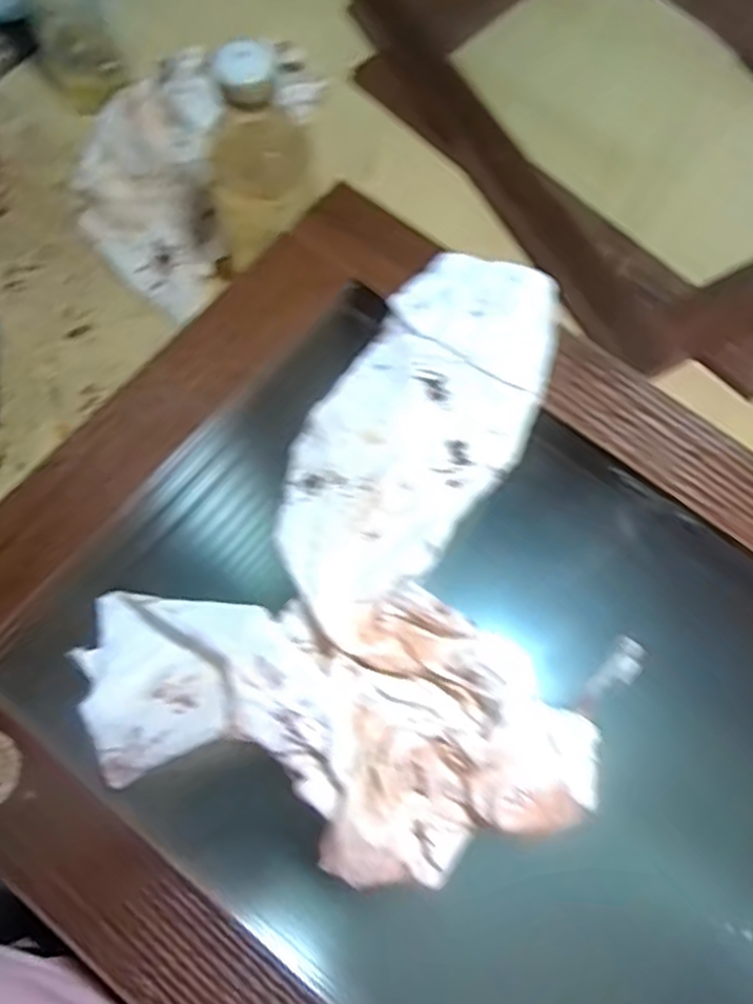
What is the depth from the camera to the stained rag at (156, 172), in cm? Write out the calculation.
Opposite edges: (140, 79), (184, 323)
Actual span parallel to the image plane ≈ 20.5 cm
Span in the image = √((184 - 140)² + (323 - 79)²) = 248 px
Focal length ≈ 790 px
Distance = focal length × actual span / span in the image = 790 × 20.5 / 248 = 65.3 cm
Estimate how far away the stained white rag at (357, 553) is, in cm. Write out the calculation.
Opposite edges: (432, 258), (432, 889)
Actual span parallel to the image plane ≈ 26.5 cm
Span in the image = 889 - 258 = 631 px
Distance = focal length × actual span / span in the image = 790 × 26.5 / 631 = 33.2 cm
